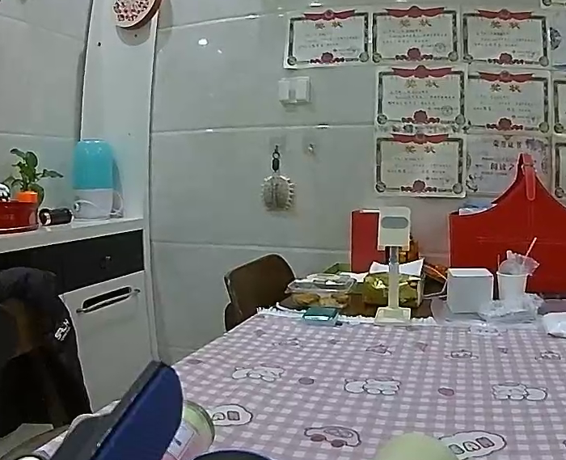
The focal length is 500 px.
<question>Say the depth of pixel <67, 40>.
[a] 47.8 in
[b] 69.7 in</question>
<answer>[b] 69.7 in</answer>
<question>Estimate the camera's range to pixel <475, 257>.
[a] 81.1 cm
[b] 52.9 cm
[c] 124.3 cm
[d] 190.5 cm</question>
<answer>[c] 124.3 cm</answer>
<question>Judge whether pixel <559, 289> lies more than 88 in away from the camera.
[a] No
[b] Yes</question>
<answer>[a] No</answer>
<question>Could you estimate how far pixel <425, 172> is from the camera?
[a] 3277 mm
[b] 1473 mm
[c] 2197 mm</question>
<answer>[b] 1473 mm</answer>
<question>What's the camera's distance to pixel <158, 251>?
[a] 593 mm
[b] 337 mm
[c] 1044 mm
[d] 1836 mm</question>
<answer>[d] 1836 mm</answer>
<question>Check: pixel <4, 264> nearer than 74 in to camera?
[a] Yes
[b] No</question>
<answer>[a] Yes</answer>
